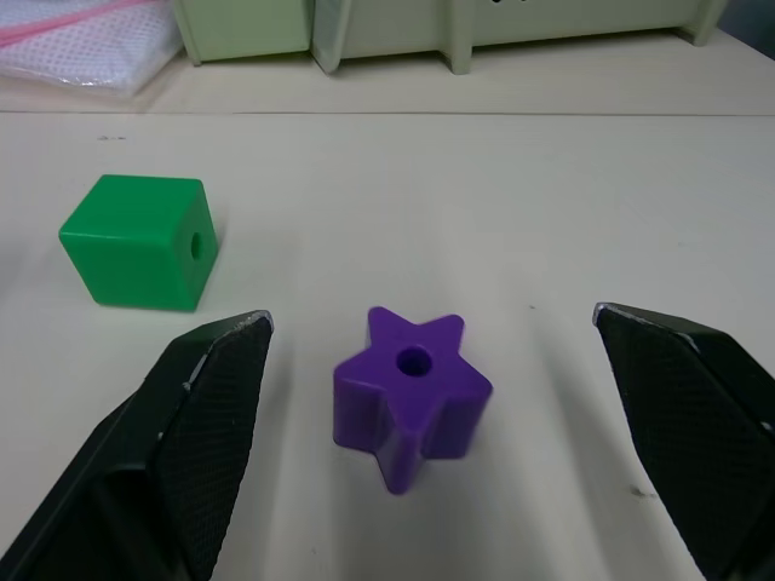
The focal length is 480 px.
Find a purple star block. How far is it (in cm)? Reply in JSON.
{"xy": [413, 392], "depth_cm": 9.8}
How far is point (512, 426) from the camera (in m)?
0.13
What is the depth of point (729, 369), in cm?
6.7
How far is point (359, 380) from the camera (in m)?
0.10
